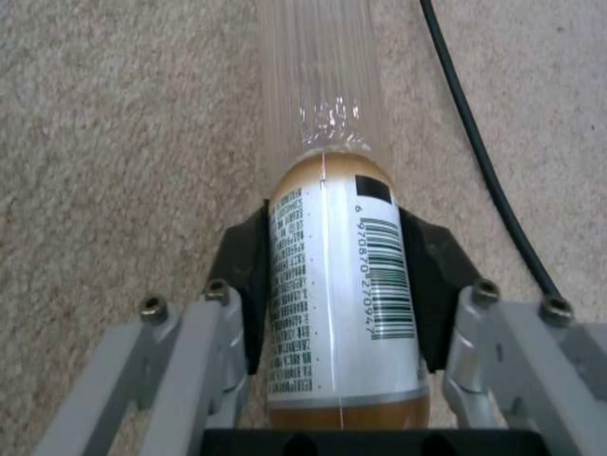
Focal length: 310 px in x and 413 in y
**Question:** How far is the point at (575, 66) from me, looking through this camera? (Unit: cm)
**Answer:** Around 21.2 centimeters.

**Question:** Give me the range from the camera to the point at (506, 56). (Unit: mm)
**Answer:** Close to 191 millimeters.

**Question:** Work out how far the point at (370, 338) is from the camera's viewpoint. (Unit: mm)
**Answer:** 91 millimeters or so.

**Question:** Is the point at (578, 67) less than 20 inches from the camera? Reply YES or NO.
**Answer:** YES

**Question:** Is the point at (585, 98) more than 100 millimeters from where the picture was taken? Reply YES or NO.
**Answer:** YES

